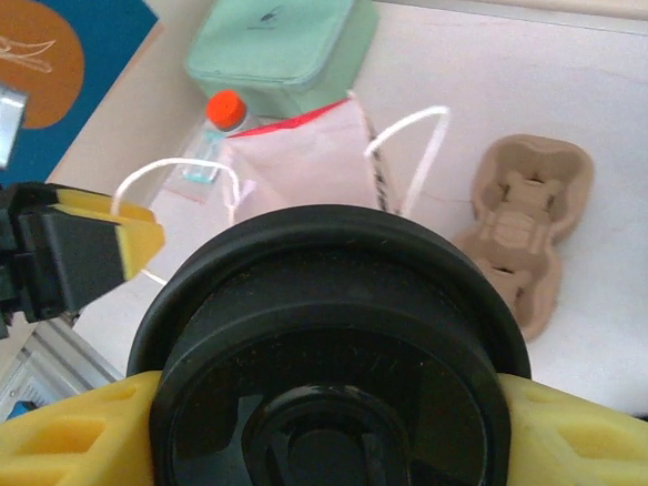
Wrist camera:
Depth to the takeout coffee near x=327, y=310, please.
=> 6.9 cm
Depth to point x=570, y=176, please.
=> 43.5 cm
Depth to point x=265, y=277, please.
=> 7.8 cm
